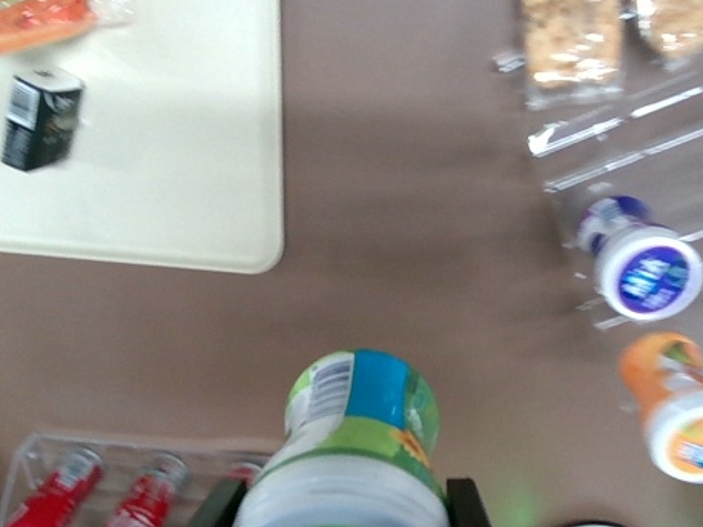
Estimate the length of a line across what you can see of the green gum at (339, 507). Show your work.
Actual size ≈ 4.5 cm
Opposite edges: (241, 507), (444, 507)
Apparent size = 444 - 241 = 203 px
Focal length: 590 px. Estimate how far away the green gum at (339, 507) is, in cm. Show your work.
Depth = focal length · actual size / apparent size = 590 · 4.5 / 203 = 13.1 cm
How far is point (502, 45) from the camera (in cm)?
45.1
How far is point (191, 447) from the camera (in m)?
0.661
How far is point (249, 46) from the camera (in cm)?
46.4
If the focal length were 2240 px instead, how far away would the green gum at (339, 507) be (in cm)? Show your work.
Depth = focal length · actual size / apparent size = 2240 · 4.5 / 203 = 49.7 cm
